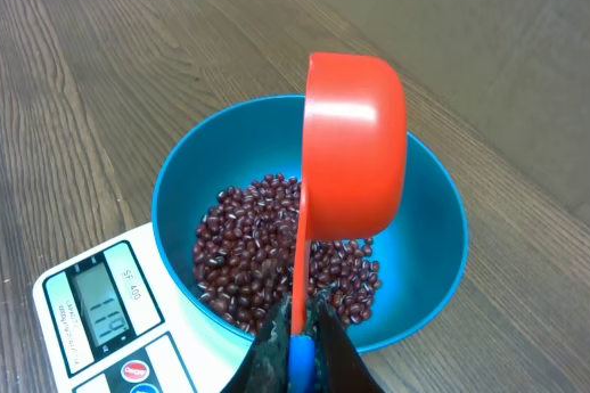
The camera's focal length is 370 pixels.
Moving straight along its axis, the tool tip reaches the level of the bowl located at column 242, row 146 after 6.6in.
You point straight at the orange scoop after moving 0.5in right and 1.8in up.
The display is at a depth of 8.8in.
